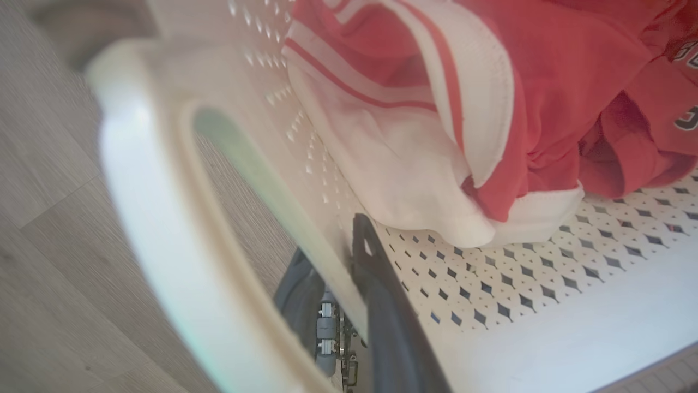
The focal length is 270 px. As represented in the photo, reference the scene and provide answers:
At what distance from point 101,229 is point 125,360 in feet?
0.954

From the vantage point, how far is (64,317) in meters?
0.454

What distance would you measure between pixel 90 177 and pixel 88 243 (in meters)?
0.115

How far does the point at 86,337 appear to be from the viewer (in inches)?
18.59

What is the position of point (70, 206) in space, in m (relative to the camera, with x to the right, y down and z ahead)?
(-0.424, 0.030, 0.392)

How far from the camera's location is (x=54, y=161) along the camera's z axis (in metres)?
0.370

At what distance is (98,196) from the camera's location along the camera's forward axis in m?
0.390

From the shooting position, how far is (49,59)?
1.058 ft

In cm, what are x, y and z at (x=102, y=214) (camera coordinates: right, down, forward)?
(-37.6, 4.4, 39.9)

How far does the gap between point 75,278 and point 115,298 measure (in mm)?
72

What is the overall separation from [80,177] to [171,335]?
316mm

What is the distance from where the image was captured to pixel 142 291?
1.471 feet

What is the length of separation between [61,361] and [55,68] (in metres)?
0.530

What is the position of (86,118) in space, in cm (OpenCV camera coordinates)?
(-35.9, -9.5, 35.5)

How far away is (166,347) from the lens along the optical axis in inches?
19.41

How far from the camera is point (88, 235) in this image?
40.9 centimetres

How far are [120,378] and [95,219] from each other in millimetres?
351

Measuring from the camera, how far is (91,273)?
43.0 centimetres
